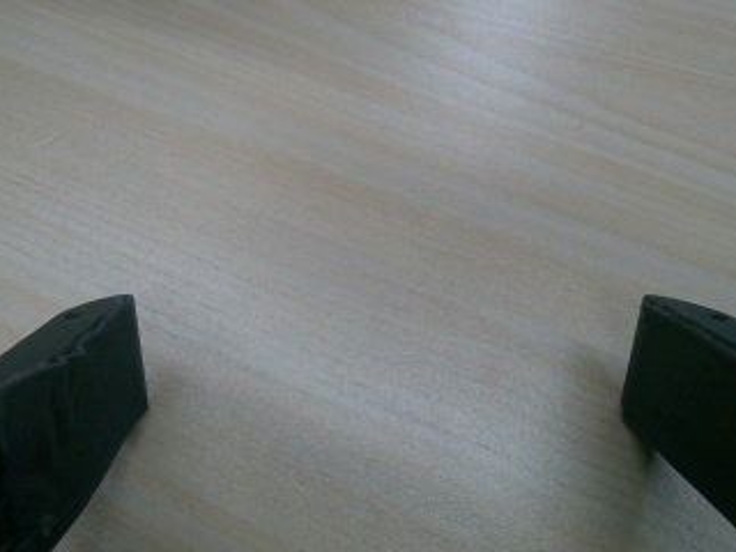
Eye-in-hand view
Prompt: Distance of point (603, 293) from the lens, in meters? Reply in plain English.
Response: The z-distance from the camera to point (603, 293) is 0.121 m.

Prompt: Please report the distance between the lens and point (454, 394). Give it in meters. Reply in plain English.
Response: In this image, the depth of point (454, 394) is roughly 0.109 m.

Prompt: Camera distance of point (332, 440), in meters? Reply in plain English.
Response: In camera coordinates, point (332, 440) has a depth of 0.103 m.

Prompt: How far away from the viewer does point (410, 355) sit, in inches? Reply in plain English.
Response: Measured from the camera, point (410, 355) is 4.4 in away.

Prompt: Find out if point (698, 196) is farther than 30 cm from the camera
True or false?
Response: False.

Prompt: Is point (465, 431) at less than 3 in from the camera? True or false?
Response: False.

